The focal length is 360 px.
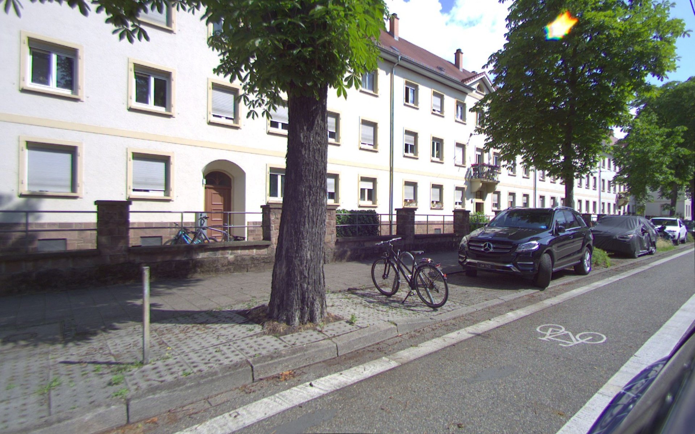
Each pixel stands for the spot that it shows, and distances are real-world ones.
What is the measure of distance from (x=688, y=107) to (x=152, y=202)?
31276 mm

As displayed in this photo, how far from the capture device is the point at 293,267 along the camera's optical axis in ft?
30.3

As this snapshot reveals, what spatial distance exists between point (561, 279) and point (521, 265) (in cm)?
182

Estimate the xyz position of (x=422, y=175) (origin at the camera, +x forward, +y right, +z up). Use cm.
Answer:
(2269, 504, 228)

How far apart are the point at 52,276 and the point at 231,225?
11.4ft

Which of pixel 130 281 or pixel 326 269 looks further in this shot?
pixel 326 269

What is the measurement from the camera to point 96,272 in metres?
6.73

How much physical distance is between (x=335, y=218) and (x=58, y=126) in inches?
355

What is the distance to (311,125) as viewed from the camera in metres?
4.52

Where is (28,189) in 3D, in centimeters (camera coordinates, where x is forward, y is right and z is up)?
(1079, -946, 67)

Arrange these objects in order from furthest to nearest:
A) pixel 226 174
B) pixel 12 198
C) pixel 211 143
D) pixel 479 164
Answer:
1. pixel 479 164
2. pixel 226 174
3. pixel 211 143
4. pixel 12 198

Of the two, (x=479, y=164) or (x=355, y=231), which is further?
(x=479, y=164)

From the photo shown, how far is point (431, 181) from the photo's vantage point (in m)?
23.2

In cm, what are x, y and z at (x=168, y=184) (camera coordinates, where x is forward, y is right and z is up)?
(1324, -643, 99)

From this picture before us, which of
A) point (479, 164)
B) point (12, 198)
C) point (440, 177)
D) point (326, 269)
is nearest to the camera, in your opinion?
point (326, 269)

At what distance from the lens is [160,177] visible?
13150 mm

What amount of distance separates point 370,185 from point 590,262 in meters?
11.7

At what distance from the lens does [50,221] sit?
36.2 feet

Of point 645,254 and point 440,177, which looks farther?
point 440,177

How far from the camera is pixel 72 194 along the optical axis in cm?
1132

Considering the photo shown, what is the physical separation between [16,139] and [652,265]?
19.9 meters

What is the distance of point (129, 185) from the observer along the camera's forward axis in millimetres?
12380

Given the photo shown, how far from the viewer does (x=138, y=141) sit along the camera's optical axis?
12557 millimetres
